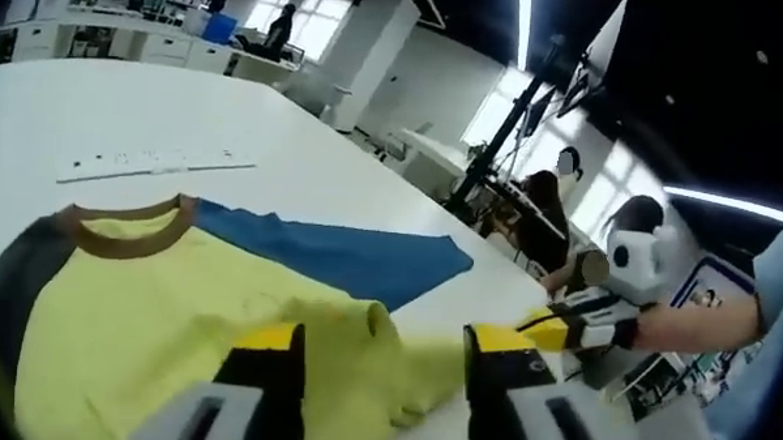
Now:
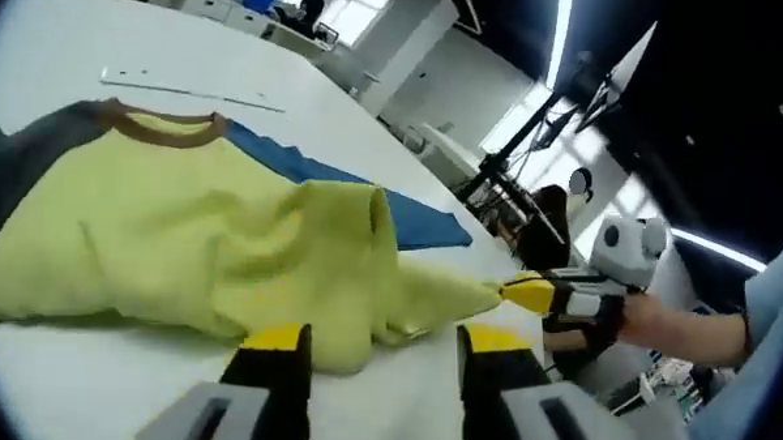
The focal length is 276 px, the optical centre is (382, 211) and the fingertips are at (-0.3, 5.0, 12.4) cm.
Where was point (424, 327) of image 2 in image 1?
[438, 398]
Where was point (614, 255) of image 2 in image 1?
[624, 276]
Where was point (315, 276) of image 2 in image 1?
[325, 389]
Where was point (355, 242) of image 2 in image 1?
[357, 345]
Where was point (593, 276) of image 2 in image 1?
[604, 297]
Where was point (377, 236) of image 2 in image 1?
[378, 338]
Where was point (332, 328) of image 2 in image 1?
[351, 426]
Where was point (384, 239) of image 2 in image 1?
[385, 338]
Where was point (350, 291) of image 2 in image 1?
[362, 391]
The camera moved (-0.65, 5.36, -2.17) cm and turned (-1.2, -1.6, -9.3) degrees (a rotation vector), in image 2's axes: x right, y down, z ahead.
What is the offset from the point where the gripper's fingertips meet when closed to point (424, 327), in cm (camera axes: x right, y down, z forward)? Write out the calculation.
Same point in image 1: (438, 398)
Lens distortion: too large to triangulate
Depth by eye ~ 19.7 cm
Right of the camera ~ 3.3 cm
Down from the camera ~ 8.9 cm
From the fingertips = (right, down, depth) - fingertips = (3.3, 8.9, 19.7) - (-0.3, 5.0, 12.4) = (3.6, 3.9, 7.3) cm
If I closed now, would that point be between the fingertips? no
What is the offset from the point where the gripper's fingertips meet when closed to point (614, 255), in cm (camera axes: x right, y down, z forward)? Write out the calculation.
Same point in image 1: (624, 276)
Lens distortion: too large to triangulate
Depth by eye ~ 21.5 cm
Right of the camera ~ 24.9 cm
Down from the camera ~ 4.7 cm
From the fingertips = (right, down, depth) - fingertips = (24.9, 4.7, 21.5) - (-0.3, 5.0, 12.4) = (25.2, -0.3, 9.1) cm
If I closed now, would that point be between the fingertips? no
